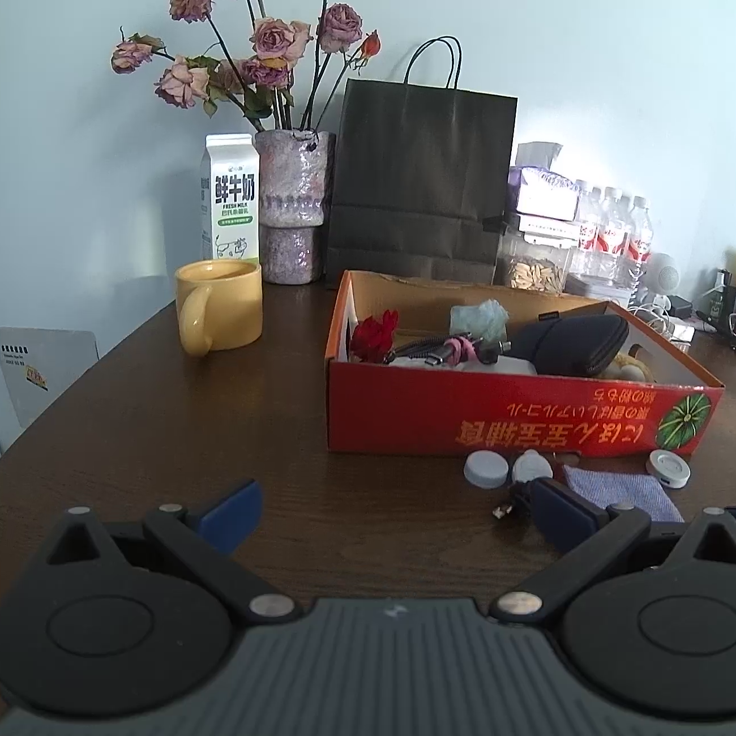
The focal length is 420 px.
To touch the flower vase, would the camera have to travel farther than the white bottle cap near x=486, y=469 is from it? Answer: Yes.
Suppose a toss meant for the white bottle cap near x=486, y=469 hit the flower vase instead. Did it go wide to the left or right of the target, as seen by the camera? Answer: Left.
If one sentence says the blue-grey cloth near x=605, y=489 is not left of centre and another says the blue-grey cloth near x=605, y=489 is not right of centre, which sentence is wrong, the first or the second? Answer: The second.
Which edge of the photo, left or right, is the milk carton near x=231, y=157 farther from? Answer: Right.
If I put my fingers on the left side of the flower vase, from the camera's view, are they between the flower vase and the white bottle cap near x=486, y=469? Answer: No.
